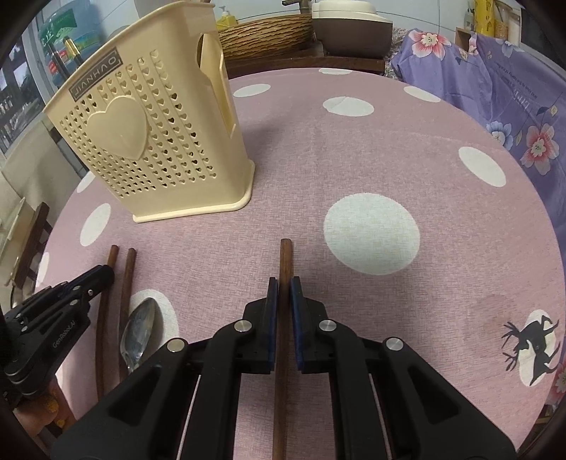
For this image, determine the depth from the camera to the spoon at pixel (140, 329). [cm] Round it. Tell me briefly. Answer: Roughly 11 cm.
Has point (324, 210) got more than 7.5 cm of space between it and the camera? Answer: Yep
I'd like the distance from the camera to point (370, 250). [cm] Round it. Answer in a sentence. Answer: Its depth is about 14 cm.
